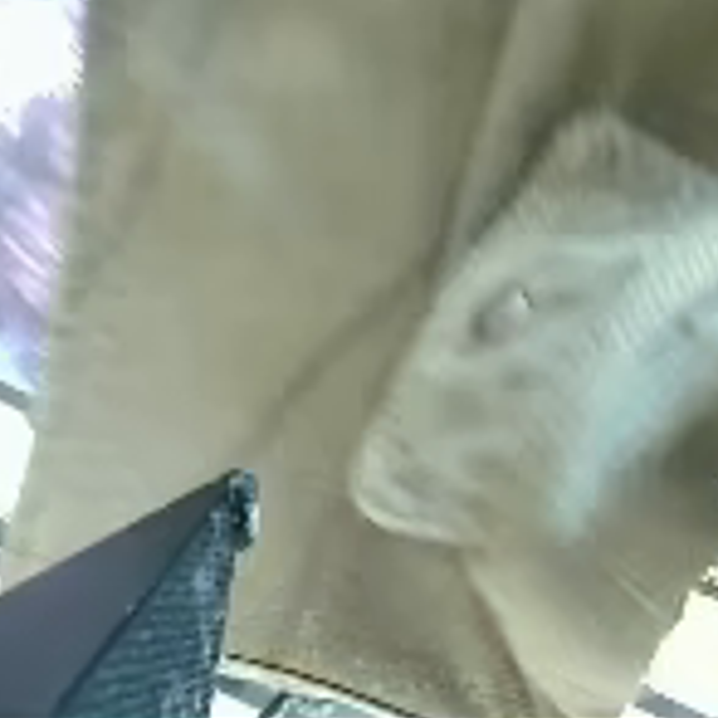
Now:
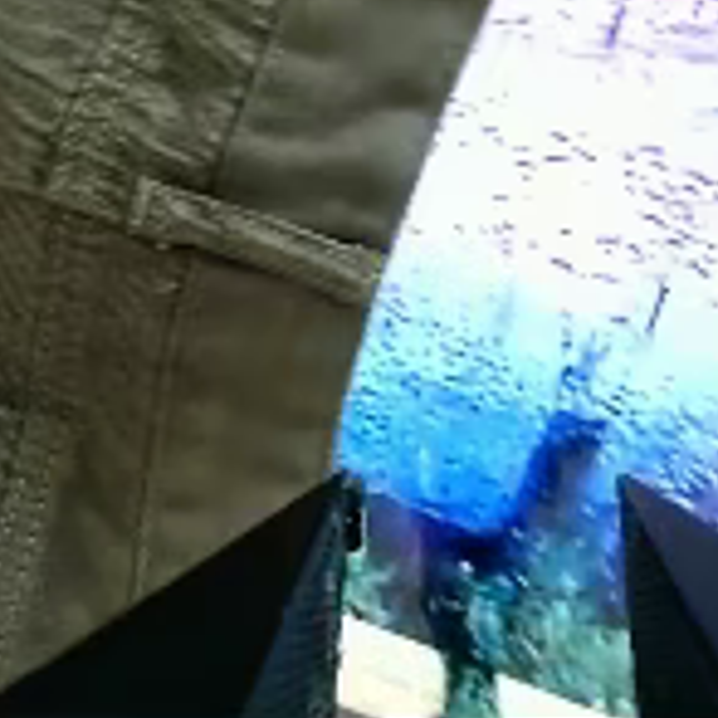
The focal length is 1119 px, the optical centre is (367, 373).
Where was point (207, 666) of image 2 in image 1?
on the gripper
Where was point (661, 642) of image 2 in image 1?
on the gripper
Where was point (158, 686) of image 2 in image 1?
on the gripper
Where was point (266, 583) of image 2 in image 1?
on the gripper
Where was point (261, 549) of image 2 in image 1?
on the gripper
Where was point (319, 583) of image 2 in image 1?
on the gripper
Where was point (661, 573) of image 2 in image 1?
on the gripper
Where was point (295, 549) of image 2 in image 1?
on the gripper
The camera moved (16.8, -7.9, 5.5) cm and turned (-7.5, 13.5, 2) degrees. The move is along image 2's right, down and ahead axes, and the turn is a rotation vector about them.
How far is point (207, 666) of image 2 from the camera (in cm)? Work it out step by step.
Match in image 1: it moves with the camera, so can't triangulate
Depth by eye ~ 10.8 cm
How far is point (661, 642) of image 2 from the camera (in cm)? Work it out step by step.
Match in image 1: it moves with the camera, so can't triangulate
Depth by eye ~ 13.8 cm
